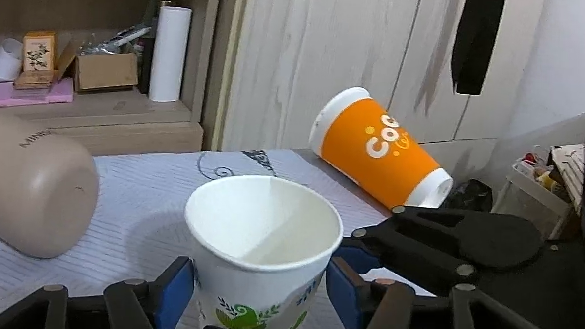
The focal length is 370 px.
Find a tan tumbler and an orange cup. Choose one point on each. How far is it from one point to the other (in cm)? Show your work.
Tan tumbler: at (15, 180), depth ≈ 16.7 cm
Orange cup: at (382, 155), depth ≈ 32.4 cm
Offset in the image plane ≈ 24.4 cm
Depth offset = 32.4 - 16.7 = 15.7 cm
Total distance = √(offset in the image plane² + depth offset²) = √(24.4² + 15.7²) = 29.0 cm
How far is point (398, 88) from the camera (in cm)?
76.7
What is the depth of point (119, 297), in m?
0.091
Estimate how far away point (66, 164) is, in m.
0.184
